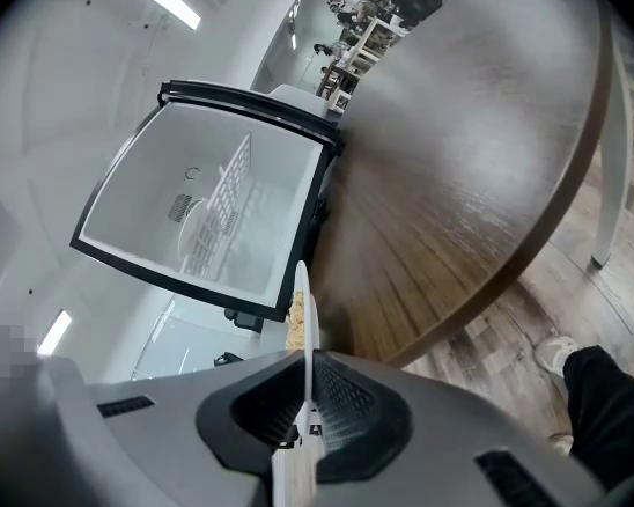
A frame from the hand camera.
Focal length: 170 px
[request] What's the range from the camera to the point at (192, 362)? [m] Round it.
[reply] That's 2.06 m.
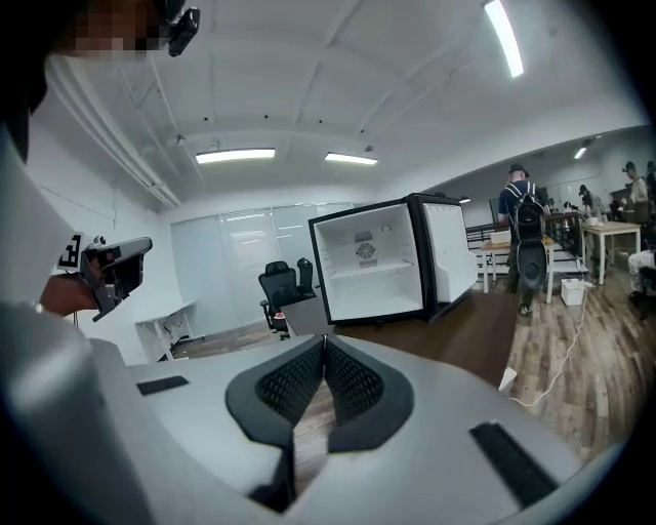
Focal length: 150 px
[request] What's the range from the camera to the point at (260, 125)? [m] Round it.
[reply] That's 2.17 m.
